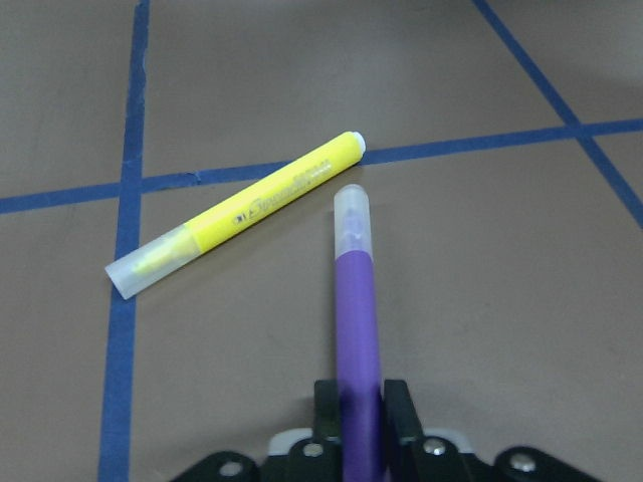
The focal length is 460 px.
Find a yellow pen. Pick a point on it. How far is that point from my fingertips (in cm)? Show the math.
Where the fingertips would meet: pixel (360, 409), depth ≈ 16.0 cm
Yellow pen: pixel (164, 255), depth ≈ 19.1 cm
Ahead = object depth − fingertip depth = 19.1 − 16.0 = 3.1 cm
Right of the fingertips ≈ -7.8 cm
Down from the fingertips ≈ -5.2 cm
Distance = √(ahead² + right² + down²) = √(3.1² + (-7.8)² + (-5.2)²) = 9.9 cm
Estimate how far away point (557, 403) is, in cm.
16.6
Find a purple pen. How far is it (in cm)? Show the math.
Position in the image: (358, 346)
Opposite edges: (336, 334), (377, 332)
Span in pixels = √((377 − 336)² + (334 − 332)²) = 41 px
True span ≈ 1.4 cm
Depth = focal length × true span / span in pixels = 460 × 1.4 / 41 = 15.7 cm
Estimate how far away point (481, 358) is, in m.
0.176
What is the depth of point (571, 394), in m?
0.169
